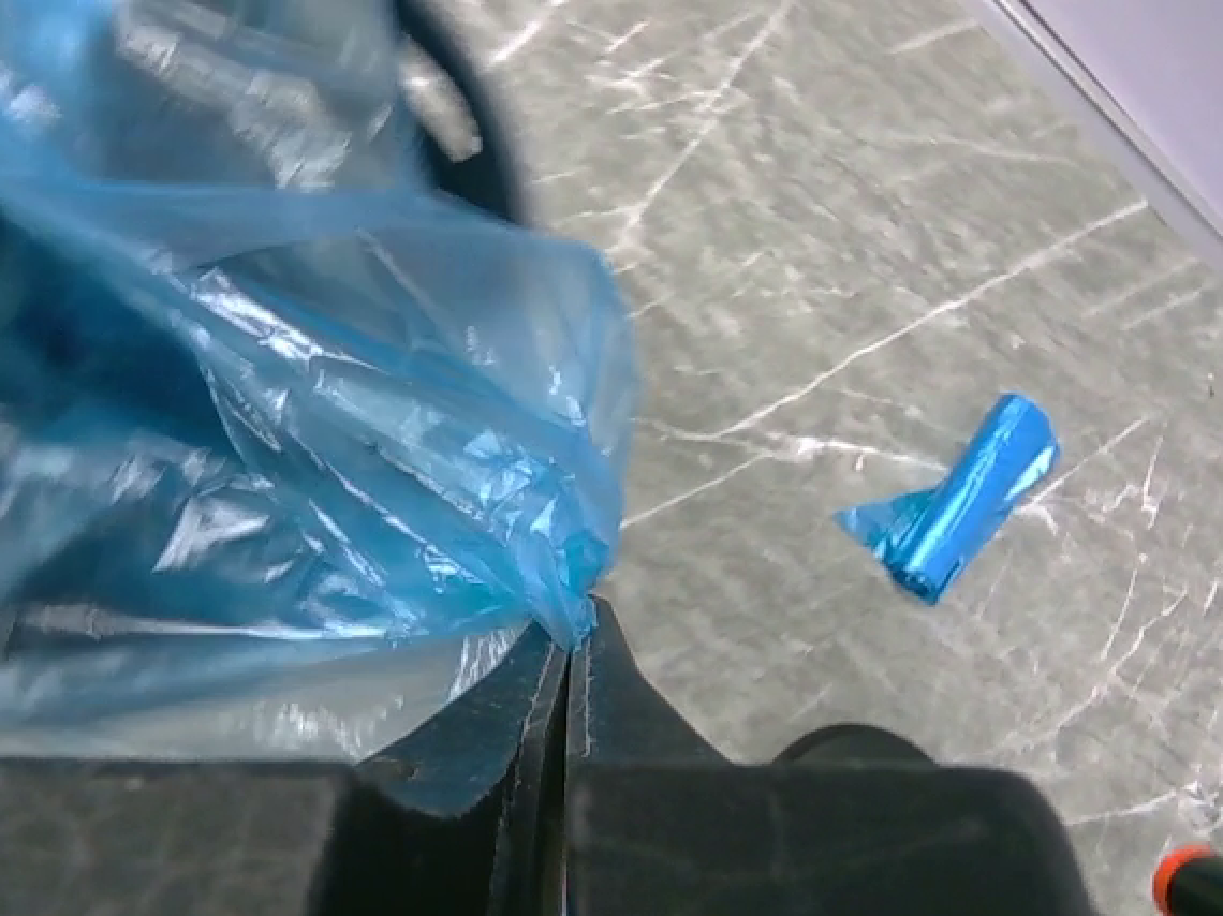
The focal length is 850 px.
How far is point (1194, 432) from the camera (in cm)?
48.7
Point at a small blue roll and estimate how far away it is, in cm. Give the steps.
Position in the image: (923, 535)
Opposite edges: (883, 561), (1038, 406)
Size in the image = sqrt((1038 - 883)**2 + (561 - 406)**2) = 219 px
Physical size ~ 11.9 cm
Depth = focal length * physical size / size in the image = 850 * 11.9 / 219 = 46.2 cm
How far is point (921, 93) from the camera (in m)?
0.491
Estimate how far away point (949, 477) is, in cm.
45.3
